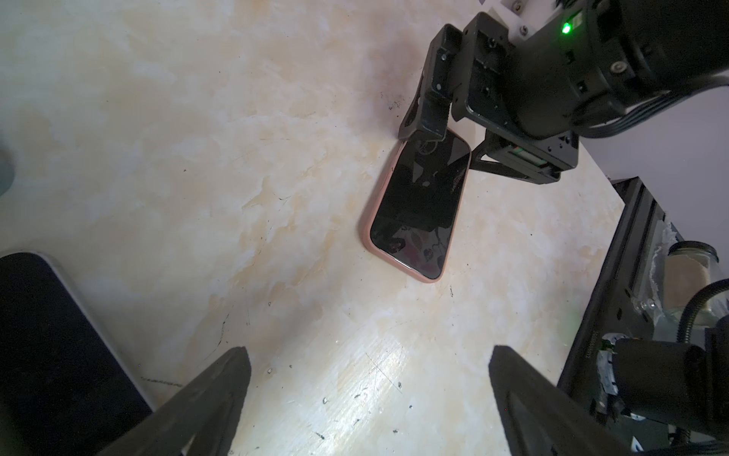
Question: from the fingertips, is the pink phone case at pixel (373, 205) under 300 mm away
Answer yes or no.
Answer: Yes

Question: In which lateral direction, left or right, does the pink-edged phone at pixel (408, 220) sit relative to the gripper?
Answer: The pink-edged phone at pixel (408, 220) is positioned to the gripper's right.

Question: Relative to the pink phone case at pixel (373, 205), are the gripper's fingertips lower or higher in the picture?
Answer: In the picture, the gripper's fingertips appear lower than the pink phone case at pixel (373, 205).

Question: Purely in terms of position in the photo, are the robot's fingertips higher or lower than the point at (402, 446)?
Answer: The robot's fingertips are higher in the photo.

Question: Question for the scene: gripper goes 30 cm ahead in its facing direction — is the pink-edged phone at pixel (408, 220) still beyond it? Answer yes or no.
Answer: No

